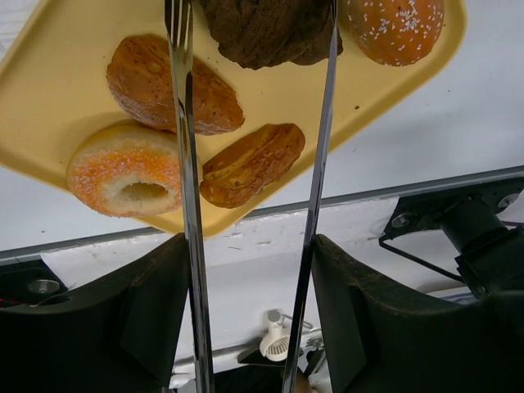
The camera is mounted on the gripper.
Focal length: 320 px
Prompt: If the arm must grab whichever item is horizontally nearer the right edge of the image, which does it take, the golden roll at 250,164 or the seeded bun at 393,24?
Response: the seeded bun

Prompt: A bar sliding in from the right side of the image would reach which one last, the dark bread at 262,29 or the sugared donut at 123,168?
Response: the sugared donut

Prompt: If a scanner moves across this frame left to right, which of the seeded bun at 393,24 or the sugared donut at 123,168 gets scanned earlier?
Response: the sugared donut

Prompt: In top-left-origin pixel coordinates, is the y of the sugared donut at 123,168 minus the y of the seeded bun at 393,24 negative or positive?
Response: positive

